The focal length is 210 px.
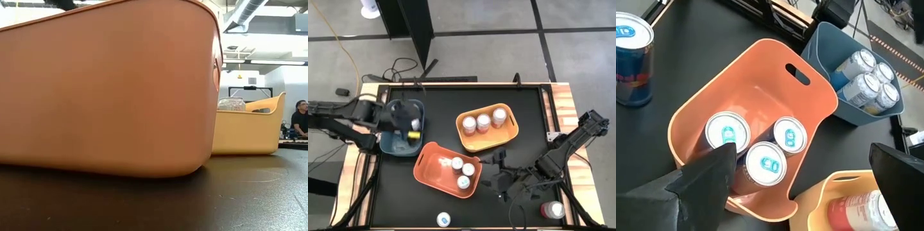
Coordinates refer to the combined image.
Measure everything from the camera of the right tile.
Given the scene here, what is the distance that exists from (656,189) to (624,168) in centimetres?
28.8

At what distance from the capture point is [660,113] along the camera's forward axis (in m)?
0.349

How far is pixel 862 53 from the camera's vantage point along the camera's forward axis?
513 mm

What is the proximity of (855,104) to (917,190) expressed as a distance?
1.451 ft

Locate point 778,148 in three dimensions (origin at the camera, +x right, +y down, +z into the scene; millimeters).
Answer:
(11, 40, 255)

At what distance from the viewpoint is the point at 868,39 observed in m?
2.911

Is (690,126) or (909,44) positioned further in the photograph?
(909,44)

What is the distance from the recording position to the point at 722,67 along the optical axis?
0.454m

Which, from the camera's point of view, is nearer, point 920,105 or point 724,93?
point 724,93

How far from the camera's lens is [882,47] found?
3018 mm

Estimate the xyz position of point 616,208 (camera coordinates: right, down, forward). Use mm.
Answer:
(-29, 18, 41)

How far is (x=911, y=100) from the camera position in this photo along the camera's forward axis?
262.9cm

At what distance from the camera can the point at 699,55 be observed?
43.9cm

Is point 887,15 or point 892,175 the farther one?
point 887,15

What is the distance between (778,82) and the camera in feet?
1.421

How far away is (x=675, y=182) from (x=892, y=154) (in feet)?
0.273
